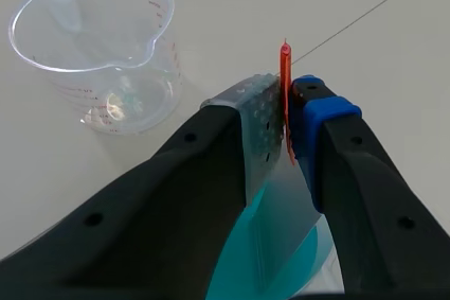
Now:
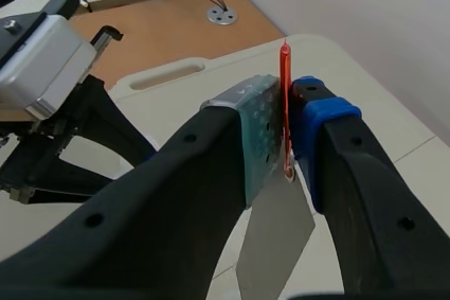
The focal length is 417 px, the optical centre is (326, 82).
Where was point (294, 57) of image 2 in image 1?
out of view
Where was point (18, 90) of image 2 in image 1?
out of view
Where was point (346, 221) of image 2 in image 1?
on the gripper
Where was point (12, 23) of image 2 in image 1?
moved
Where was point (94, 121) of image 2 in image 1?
out of view
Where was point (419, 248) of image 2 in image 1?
on the gripper
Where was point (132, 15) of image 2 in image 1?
out of view
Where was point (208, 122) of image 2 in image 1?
on the gripper
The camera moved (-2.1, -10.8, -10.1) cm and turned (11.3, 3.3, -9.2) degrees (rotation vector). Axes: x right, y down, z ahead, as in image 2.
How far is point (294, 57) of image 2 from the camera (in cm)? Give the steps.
Same point in image 1: out of view, so can't triangulate
Estimated depth ≈ 65.3 cm
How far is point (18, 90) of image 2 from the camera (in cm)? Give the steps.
Same point in image 1: out of view, so can't triangulate
Estimated depth ≈ 18.1 cm
